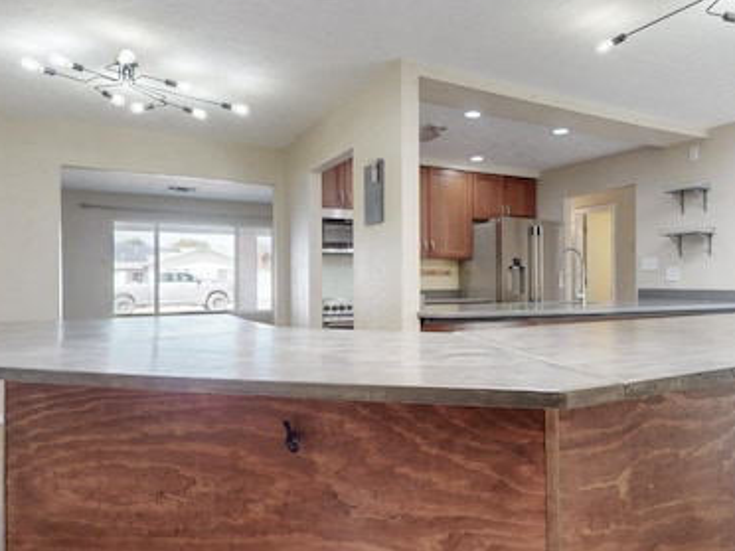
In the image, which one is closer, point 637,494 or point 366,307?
point 637,494

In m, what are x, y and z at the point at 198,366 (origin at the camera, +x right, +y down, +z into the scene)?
(-0.33, 0.19, 1.18)

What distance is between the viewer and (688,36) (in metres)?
2.62

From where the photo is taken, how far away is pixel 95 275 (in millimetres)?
7635

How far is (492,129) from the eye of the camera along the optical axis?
4.62 metres

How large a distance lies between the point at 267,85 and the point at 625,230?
4.18 m

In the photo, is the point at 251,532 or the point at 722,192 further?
the point at 722,192

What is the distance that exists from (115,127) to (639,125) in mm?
4110

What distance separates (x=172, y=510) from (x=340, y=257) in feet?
11.9

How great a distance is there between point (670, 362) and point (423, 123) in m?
3.71

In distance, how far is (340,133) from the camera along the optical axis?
3.96 m

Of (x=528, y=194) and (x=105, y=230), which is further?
(x=105, y=230)

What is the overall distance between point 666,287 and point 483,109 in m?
2.47

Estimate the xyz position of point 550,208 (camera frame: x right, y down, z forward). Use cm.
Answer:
(215, -78, 613)

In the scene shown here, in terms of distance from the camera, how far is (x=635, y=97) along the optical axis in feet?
11.8

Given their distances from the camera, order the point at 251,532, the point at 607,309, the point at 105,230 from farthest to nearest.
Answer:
the point at 105,230, the point at 607,309, the point at 251,532

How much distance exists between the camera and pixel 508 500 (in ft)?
3.49

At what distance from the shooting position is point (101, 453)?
1.48m

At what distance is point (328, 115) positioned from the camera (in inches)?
164

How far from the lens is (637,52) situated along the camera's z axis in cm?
285

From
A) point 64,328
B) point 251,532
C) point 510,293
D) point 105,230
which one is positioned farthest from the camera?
point 105,230

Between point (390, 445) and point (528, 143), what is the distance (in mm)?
4412

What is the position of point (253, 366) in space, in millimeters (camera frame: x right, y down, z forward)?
(-221, 186, 1162)
